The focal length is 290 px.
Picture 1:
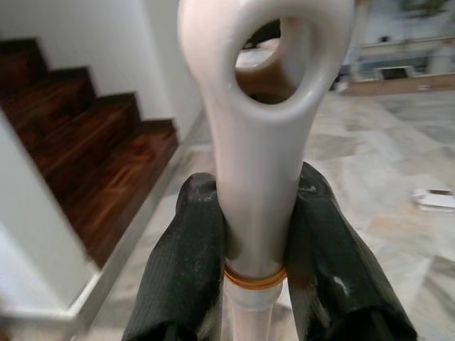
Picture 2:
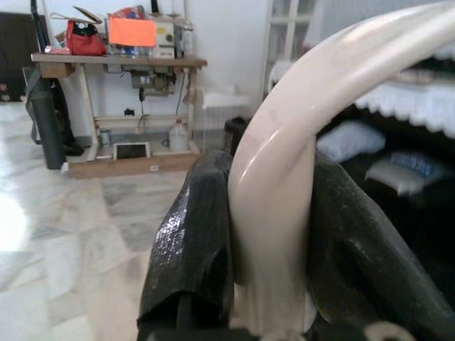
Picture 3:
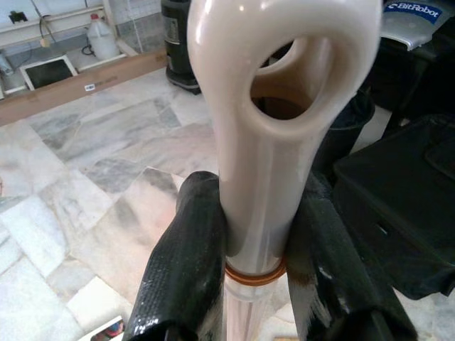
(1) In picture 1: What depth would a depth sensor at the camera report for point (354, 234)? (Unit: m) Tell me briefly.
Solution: Depth: 0.070m.
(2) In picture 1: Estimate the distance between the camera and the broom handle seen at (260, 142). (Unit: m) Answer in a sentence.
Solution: It's roughly 0.059m from the lens.
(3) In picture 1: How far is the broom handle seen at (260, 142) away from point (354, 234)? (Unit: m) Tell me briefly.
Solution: About 0.034m, straight-line.
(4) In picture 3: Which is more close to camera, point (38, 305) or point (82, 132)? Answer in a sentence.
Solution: Point (38, 305) is closer to the camera.
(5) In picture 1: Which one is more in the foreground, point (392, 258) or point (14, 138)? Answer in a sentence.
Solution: Point (14, 138) sits closer.
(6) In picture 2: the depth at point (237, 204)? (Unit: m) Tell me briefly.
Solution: 0.063m, roughly.
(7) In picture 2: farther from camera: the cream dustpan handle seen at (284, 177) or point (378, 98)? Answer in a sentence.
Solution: I'd go with point (378, 98).
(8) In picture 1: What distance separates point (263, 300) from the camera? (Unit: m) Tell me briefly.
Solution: 0.103m or so.
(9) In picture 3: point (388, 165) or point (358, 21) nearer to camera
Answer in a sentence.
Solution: Point (358, 21) is closer to the camera.
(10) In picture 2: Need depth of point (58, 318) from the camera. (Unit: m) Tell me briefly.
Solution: Close to 0.942m.
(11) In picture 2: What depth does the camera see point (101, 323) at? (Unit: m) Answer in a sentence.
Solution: I'd estimate 0.938m.
